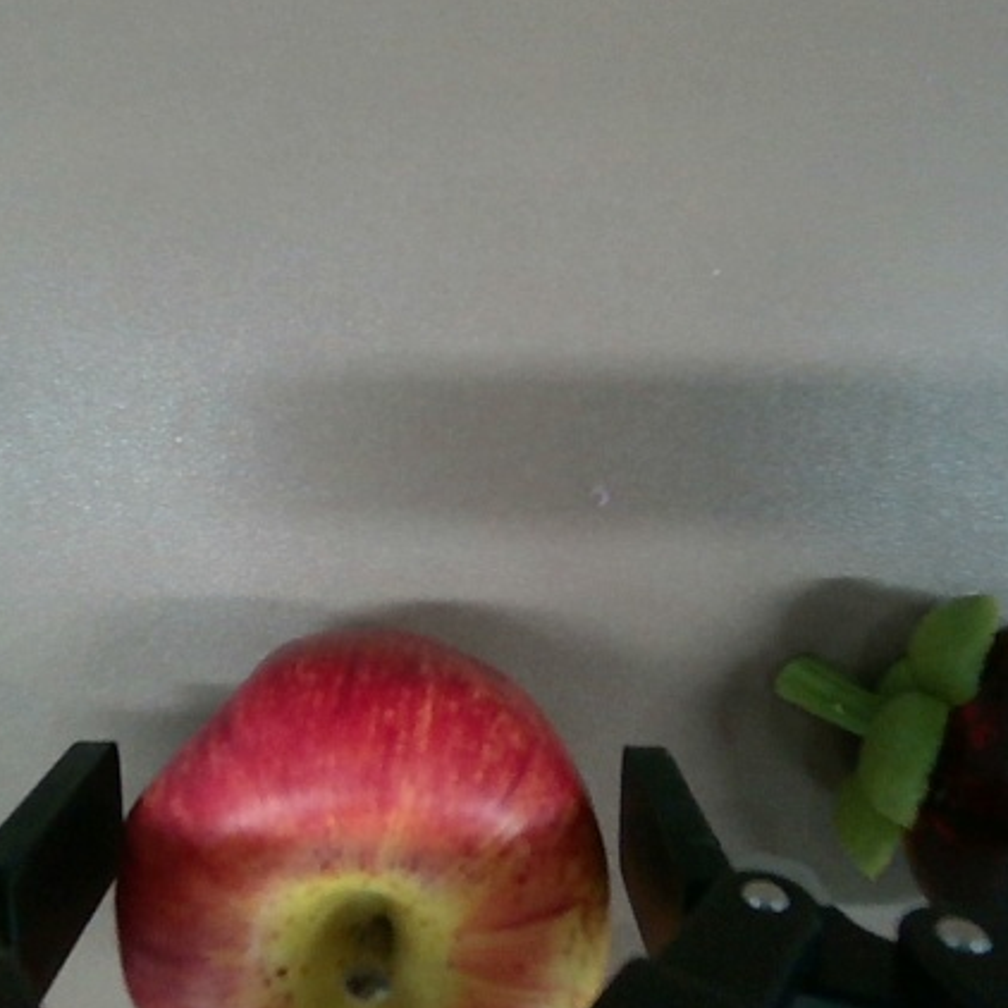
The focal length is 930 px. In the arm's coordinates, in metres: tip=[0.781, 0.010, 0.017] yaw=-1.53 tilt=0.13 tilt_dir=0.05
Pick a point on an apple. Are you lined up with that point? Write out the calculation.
Apple: at (364, 830)
Spot straight below the gripper: (369, 804)
Offset right in the picture ≈ 0.002 m
Offset up in the picture ≈ 0.012 m (measured parallel to the ground, though from here the point appears below the landing spot)
Picture right, in the arm's axes = (cos(yaw), sin(yaw)) = (cos(-1.53), sin(-1.53)) = (0.041, -0.999)
Picture up, in the arm's axes = (-sin(yaw), cos(yaw)) = (0.999, 0.041)
Move = offset right · picture right + offset up · picture up = 0.002 · (0.041, -0.999) + 0.012 · (0.999, 0.041) = (0.012, -0.002) m
New position = tip + move = (0.781, 0.010) + (0.012, -0.002) = (0.793, 0.008) m
Distance to move = √(0.012² + (-0.002)²) = 0.012 m
Lined up (within 0.02 m)? 0.012 < 0.02, so yes
